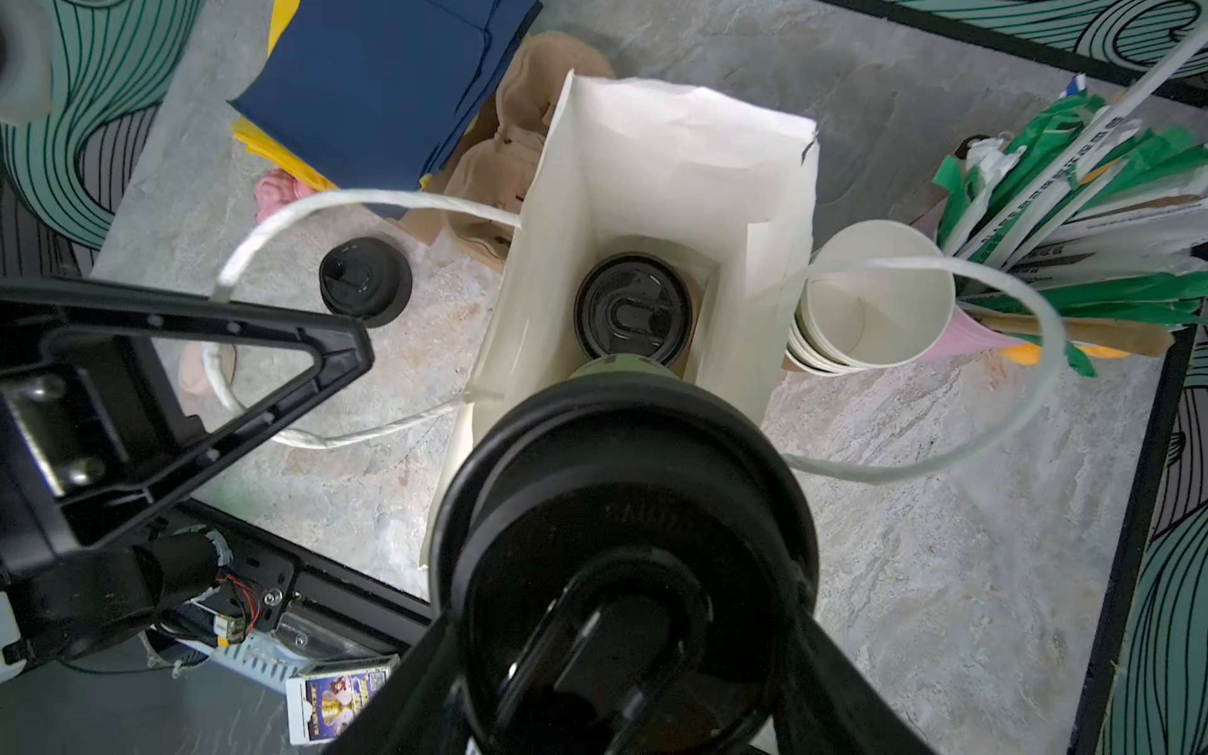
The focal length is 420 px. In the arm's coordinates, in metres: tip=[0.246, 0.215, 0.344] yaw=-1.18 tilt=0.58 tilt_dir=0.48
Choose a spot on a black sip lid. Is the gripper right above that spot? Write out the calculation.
Black sip lid: at (620, 523)
Spot straight below the gripper: (616, 614)
Error right in the picture: about 0.002 m
Error up in the picture: about 0.022 m
Picture right, in the arm's axes = (cos(yaw), sin(yaw)) = (cos(-1.18), sin(-1.18)) = (0.381, -0.925)
Picture up, in the arm's axes = (-sin(yaw), cos(yaw)) = (0.925, 0.381)
Move = error right * picture right + error up * picture up = 0.002 * (0.381, -0.925) + 0.022 * (0.925, 0.381) = (0.021, 0.007) m
Goal = tip + move = (0.246, 0.215) + (0.021, 0.007) = (0.267, 0.222) m
Length of the move = sqrt(0.021^2 + 0.007^2) = 0.022 m
Lined up (within 0.02 m)? 0.022 >= 0.02, so no
